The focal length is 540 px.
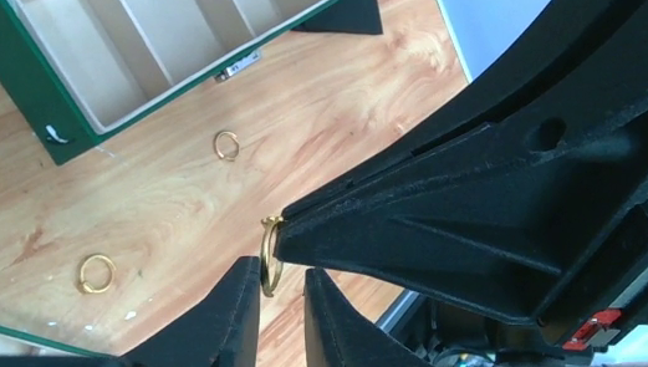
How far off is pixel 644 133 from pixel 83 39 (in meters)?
0.298

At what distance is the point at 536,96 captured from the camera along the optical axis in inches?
5.57

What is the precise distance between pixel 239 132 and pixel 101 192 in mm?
117

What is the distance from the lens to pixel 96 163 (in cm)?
31.6

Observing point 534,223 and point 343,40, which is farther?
point 343,40

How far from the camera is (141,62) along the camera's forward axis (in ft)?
1.065

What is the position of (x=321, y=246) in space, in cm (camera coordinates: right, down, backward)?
(-0.1, 1.9, -15.9)

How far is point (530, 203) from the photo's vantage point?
0.151 metres

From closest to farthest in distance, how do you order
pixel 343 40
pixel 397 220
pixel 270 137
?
pixel 397 220
pixel 270 137
pixel 343 40

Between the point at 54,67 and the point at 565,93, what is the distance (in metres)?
0.223

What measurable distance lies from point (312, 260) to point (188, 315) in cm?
6.8

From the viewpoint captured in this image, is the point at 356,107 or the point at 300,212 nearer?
the point at 300,212

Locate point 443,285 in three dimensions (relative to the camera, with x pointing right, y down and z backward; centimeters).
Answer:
(3.6, 3.1, -16.6)

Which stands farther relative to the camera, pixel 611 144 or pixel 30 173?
pixel 30 173

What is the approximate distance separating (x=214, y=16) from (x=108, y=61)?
90 mm

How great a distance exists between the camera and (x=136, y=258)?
1.063 ft

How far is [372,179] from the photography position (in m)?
0.152

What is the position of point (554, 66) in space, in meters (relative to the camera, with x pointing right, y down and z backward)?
(0.056, -0.029, -0.137)

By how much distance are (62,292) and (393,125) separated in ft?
1.128

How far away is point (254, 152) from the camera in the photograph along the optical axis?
1.326 ft

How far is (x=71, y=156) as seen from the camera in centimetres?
28.3

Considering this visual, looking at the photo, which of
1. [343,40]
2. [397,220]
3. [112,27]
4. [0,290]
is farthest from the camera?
[343,40]

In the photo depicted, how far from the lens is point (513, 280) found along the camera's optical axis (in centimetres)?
16.8
